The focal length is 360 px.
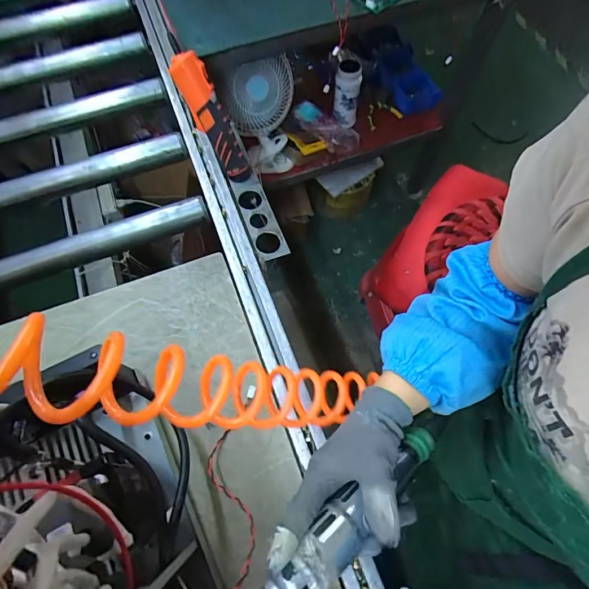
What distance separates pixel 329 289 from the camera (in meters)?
1.281

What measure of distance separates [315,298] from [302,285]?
6.5 centimetres

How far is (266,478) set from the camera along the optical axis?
43.1 centimetres

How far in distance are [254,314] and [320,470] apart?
0.814ft

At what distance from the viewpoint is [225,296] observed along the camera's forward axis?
515 millimetres

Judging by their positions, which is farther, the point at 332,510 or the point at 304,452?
the point at 304,452

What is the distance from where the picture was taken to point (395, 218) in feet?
4.528

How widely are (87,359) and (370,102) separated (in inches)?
42.74

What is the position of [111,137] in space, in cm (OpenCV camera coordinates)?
(-66.7, -57.0, 131.2)

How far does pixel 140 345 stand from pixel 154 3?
0.692 metres

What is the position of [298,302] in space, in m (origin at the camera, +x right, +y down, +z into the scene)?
(0.014, 0.027, 1.209)

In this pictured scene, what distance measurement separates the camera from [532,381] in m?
0.245

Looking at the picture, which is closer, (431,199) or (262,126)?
(431,199)

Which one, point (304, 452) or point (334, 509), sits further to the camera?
point (304, 452)

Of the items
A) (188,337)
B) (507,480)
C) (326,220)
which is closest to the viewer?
(507,480)

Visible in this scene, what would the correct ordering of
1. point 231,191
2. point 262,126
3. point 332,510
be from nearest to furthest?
point 332,510
point 231,191
point 262,126

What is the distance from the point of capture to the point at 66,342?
486 millimetres

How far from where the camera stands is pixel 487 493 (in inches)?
16.47

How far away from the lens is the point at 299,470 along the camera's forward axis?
17.14 inches

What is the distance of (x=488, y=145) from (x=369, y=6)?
98.0 cm

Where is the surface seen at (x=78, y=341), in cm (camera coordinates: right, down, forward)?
(-29.2, 6.4, 48.7)

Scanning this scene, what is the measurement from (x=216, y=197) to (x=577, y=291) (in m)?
0.504

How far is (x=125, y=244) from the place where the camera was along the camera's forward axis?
0.578 m
